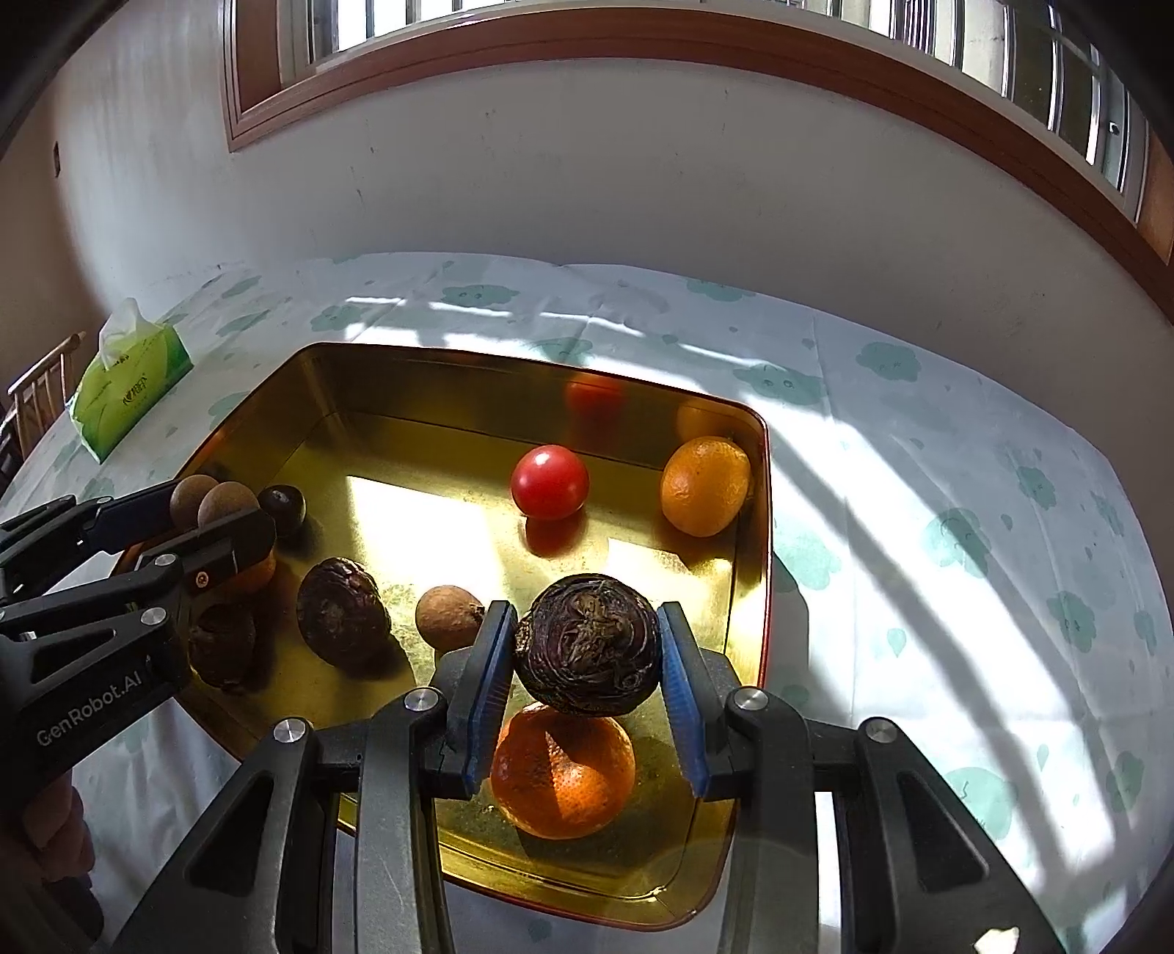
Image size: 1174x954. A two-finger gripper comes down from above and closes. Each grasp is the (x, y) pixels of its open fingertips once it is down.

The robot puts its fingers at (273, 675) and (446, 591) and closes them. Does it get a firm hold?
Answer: Yes

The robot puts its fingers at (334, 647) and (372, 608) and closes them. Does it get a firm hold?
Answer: No

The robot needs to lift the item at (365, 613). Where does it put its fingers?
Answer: [[304, 680], [404, 576]]

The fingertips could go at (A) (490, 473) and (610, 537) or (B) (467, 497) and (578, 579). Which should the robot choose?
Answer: A

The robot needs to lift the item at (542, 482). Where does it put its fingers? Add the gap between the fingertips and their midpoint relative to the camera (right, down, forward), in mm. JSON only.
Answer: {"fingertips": [[500, 470], [609, 529]], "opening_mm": 57, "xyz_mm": [-13, 0, 191]}

